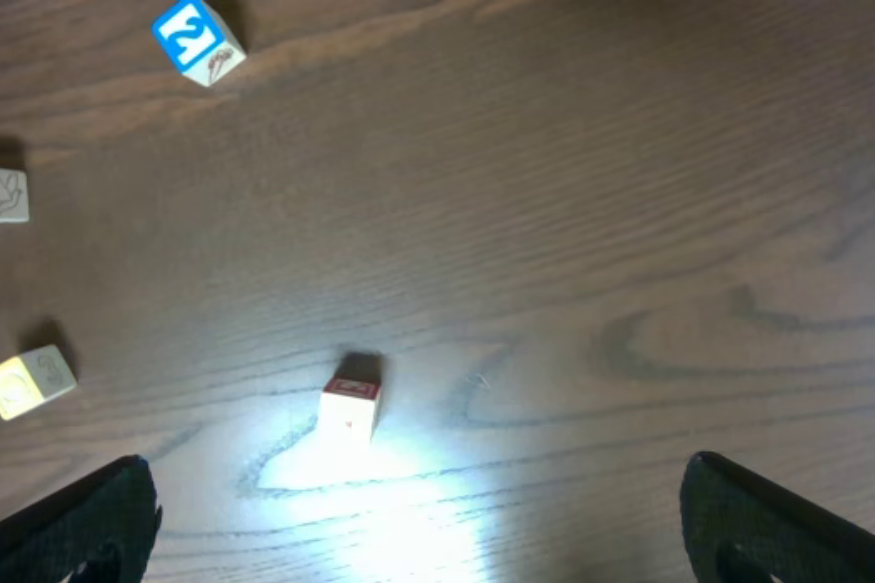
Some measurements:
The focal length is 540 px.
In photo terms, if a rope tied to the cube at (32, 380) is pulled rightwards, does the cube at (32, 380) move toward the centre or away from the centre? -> Toward the centre.
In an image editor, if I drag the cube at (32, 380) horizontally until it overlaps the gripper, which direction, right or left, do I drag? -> Right.
